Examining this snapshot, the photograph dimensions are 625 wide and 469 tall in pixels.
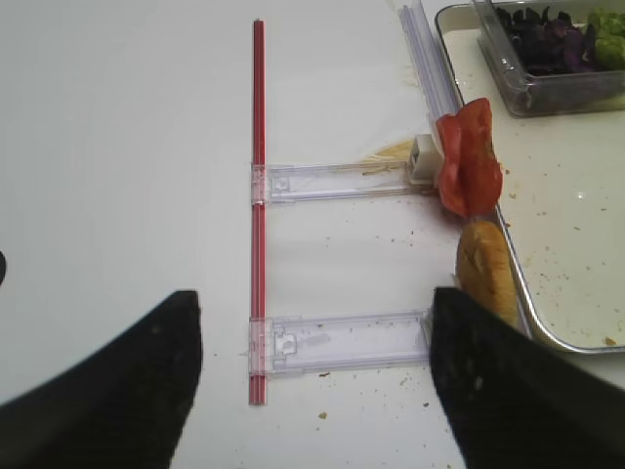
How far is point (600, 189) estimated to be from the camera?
1.301 feet

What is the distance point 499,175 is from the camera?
1.100 feet

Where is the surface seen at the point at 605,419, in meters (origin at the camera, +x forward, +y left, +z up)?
(0.062, -0.038, -0.027)

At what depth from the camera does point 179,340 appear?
10.3 centimetres

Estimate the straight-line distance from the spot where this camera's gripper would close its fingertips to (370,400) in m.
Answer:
0.216

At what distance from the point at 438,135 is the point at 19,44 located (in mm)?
455

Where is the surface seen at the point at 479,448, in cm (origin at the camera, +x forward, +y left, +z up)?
(9.3, -3.2, -4.5)

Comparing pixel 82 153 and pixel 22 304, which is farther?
pixel 82 153

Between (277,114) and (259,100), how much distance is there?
0.027 meters

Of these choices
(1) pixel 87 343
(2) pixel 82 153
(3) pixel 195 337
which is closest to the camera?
(3) pixel 195 337

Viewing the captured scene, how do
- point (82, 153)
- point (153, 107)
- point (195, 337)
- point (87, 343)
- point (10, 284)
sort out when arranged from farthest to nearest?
point (153, 107) → point (82, 153) → point (10, 284) → point (87, 343) → point (195, 337)

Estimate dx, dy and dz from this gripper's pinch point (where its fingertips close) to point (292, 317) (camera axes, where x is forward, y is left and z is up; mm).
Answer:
(222, 16, -47)

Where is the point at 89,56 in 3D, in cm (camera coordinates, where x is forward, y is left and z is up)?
(50.6, 23.5, 16.3)

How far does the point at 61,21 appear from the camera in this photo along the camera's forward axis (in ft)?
1.774

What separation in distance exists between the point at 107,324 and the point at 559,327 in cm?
31.6

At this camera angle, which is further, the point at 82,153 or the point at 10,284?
the point at 82,153

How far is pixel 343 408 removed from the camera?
1.014ft

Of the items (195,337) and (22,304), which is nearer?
(195,337)

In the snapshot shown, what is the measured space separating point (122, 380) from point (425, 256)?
313mm

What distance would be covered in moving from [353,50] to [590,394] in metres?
0.475

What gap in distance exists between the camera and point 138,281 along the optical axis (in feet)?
1.184

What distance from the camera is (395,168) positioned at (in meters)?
0.414

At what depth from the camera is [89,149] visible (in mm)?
435

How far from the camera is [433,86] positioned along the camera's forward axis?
470 millimetres

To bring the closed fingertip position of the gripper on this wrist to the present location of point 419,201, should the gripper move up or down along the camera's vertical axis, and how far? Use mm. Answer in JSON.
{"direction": "up", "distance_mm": 36}

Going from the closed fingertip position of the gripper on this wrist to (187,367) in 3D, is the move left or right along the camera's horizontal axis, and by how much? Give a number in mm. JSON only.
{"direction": "left", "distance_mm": 29}

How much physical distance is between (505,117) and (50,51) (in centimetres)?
46.9
